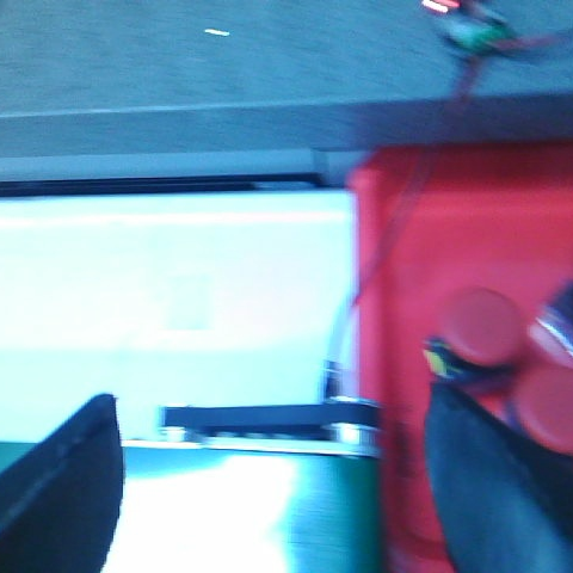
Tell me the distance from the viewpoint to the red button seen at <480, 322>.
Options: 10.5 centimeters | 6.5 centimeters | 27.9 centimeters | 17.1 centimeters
27.9 centimeters
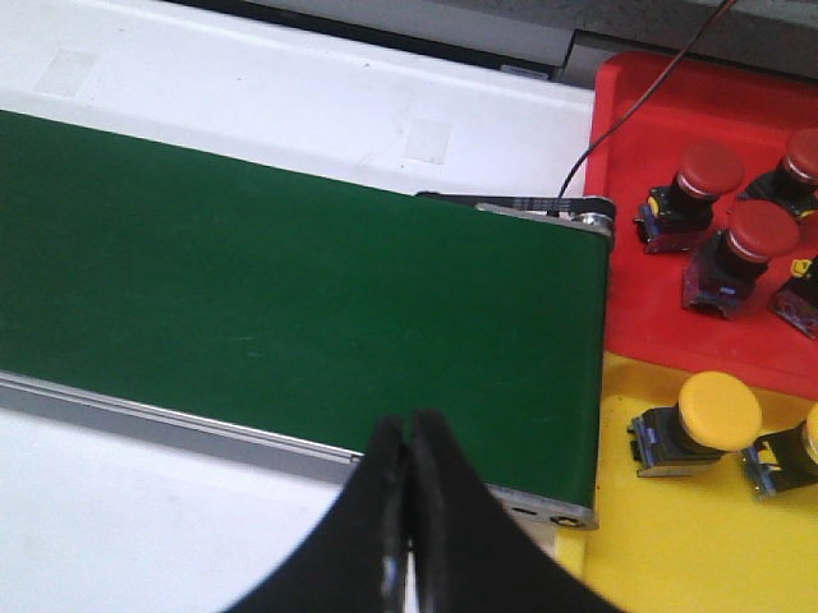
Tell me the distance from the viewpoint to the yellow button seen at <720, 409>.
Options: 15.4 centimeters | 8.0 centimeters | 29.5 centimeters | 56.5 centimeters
29.5 centimeters
